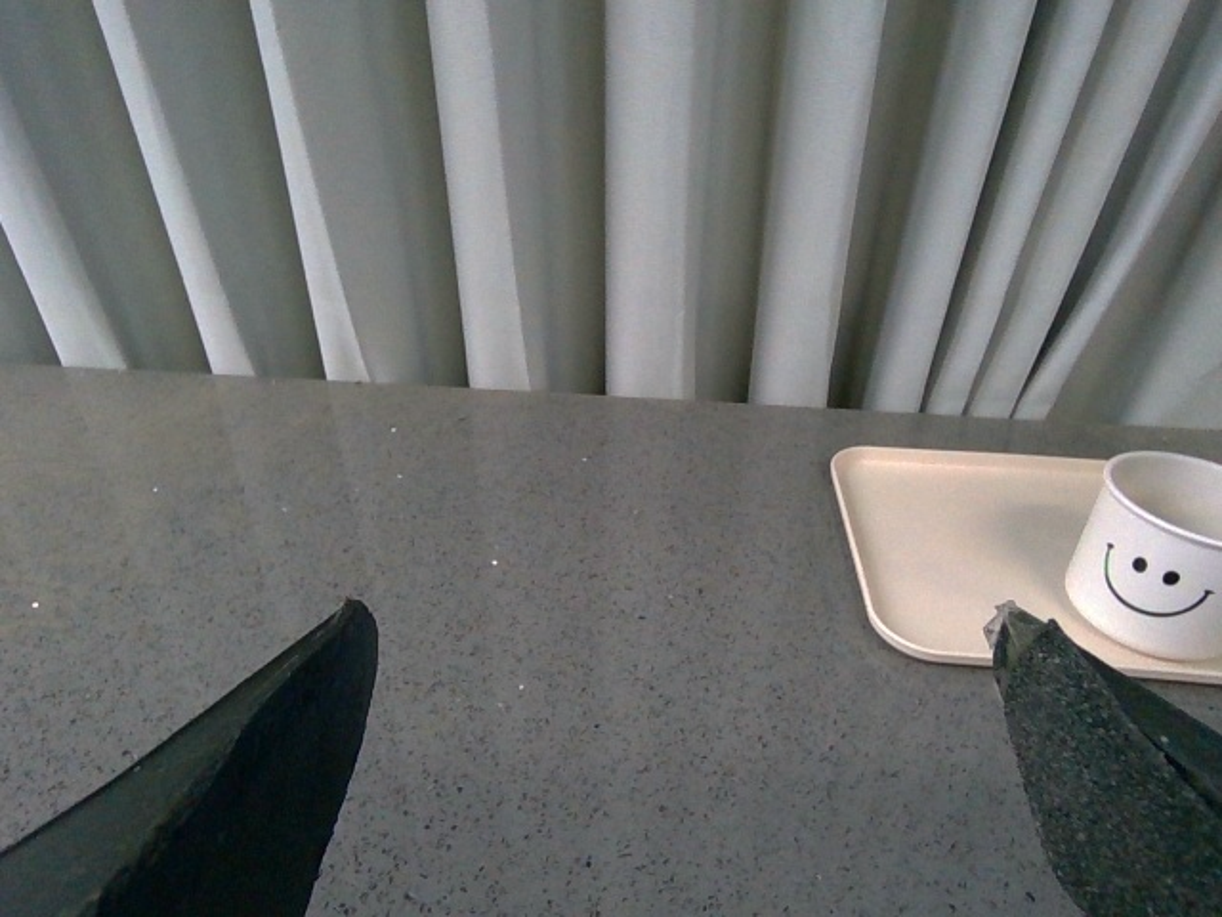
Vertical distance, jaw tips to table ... 0.23 m.
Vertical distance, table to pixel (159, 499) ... 0.00 m.
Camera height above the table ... 0.30 m.
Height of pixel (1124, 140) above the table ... 0.23 m.
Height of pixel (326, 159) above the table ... 0.21 m.
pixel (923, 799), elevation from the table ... 0.00 m.
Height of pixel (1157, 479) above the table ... 0.08 m.
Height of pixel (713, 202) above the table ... 0.18 m.
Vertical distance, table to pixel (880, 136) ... 0.23 m.
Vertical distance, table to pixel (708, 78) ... 0.27 m.
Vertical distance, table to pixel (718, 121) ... 0.24 m.
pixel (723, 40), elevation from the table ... 0.29 m.
